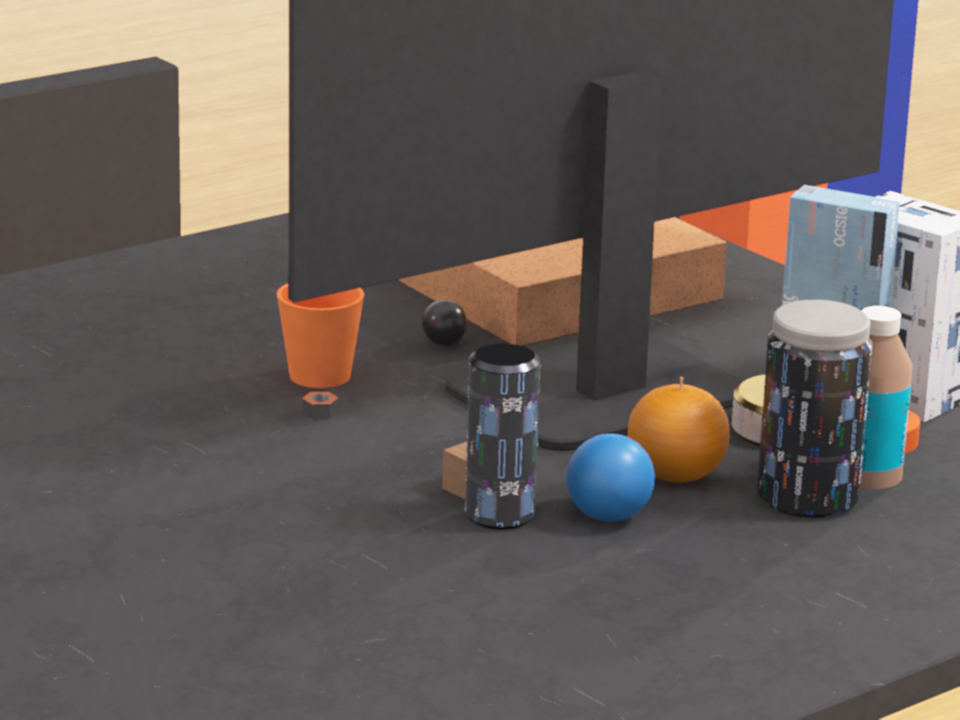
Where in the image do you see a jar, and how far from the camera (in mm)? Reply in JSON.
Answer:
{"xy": [814, 408], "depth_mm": 2088}

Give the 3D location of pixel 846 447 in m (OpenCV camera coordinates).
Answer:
(0.279, 0.067, 2.107)

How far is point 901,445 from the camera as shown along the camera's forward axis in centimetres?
218.0

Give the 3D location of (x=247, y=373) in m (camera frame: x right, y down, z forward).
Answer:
(-0.198, 0.012, 2.365)

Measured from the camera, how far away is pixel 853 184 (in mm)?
4194

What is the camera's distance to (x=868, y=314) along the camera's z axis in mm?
2152

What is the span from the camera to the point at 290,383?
234.7 centimetres

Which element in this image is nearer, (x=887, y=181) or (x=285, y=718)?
(x=285, y=718)

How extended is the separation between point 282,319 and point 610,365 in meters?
0.279

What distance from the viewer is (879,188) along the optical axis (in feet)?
13.890

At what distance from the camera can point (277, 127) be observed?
5.840m

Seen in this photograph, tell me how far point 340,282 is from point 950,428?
0.534m

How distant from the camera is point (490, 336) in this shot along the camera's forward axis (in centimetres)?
245.8

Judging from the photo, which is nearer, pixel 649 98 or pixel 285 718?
pixel 285 718

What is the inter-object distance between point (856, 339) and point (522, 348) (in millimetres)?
251

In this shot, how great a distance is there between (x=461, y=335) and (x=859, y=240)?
376 millimetres

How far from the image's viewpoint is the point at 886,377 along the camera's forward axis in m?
2.146

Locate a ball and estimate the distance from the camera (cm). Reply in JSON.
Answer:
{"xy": [444, 322], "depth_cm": 241.2}

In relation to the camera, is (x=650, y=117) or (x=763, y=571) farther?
(x=650, y=117)
